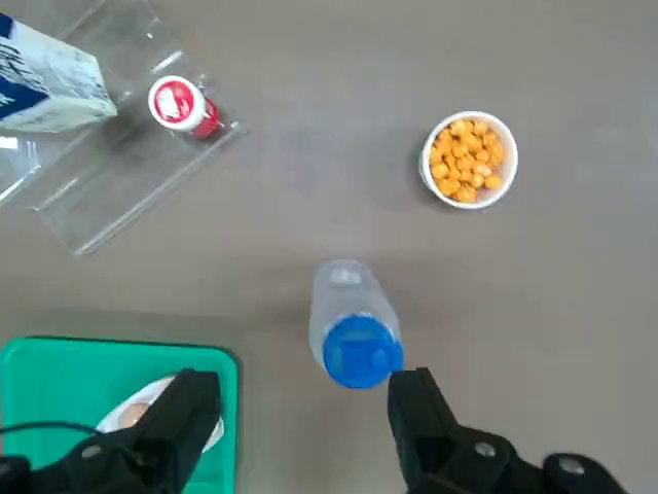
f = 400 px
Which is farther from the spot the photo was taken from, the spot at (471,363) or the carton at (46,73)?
The spot at (471,363)

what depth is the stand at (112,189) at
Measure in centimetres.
About 54.9 centimeters

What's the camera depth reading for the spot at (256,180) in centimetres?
About 55.3 centimeters

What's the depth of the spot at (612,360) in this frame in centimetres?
About 60.9 centimeters

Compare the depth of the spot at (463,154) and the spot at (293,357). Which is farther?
The spot at (293,357)

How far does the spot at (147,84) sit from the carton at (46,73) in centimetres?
About 18.4 centimeters

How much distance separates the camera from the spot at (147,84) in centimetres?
About 52.9 centimeters

